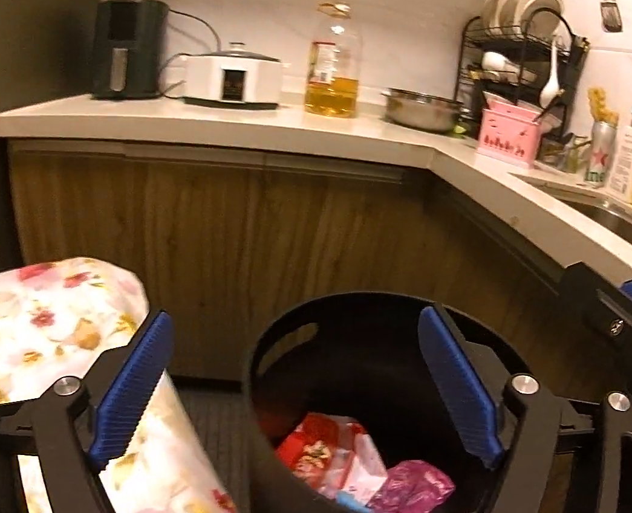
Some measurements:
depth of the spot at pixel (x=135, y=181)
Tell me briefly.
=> Somewhere near 68.6 cm.
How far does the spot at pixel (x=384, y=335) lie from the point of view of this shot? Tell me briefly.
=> Depth: 35.5 cm.
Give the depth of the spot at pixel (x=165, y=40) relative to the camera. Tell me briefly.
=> 99.7 cm from the camera.
